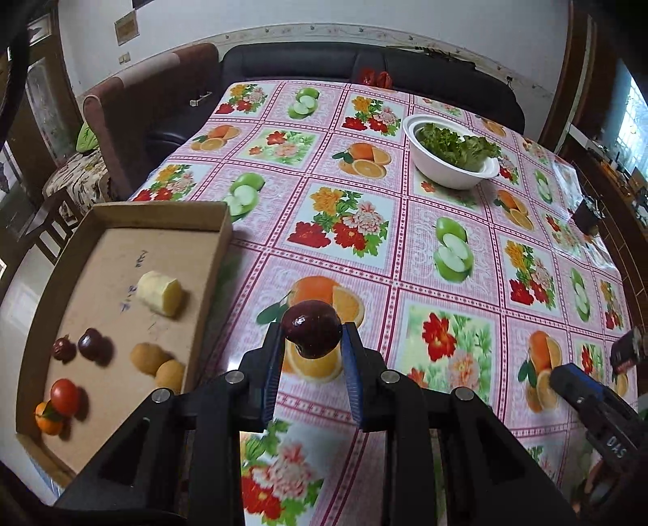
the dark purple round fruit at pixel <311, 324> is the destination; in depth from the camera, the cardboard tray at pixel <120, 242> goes closer
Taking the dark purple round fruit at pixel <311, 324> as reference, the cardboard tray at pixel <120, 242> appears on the left side in the photo.
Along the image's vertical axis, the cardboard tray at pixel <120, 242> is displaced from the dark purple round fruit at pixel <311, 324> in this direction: up.
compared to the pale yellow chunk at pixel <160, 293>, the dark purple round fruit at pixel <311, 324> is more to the right in this shot.
